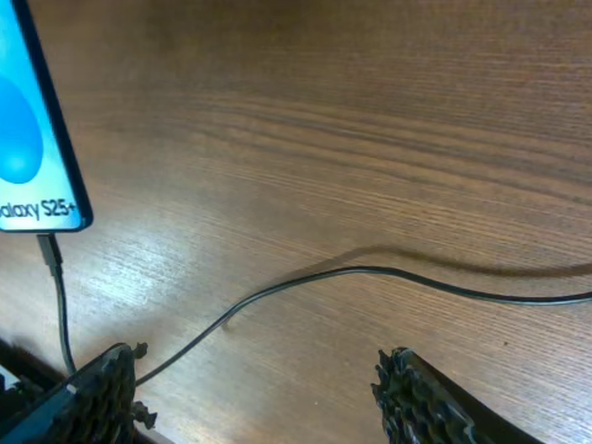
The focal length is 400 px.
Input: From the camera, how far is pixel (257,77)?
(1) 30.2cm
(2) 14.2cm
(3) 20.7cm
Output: (1)
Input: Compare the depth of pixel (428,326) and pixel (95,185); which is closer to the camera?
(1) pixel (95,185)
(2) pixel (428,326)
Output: (2)
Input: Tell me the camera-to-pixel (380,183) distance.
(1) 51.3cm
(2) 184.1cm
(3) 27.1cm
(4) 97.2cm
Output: (3)
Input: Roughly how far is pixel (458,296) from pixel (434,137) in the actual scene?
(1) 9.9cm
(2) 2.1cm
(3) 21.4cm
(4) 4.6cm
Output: (1)
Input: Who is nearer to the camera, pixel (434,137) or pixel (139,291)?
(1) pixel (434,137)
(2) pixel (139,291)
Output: (1)
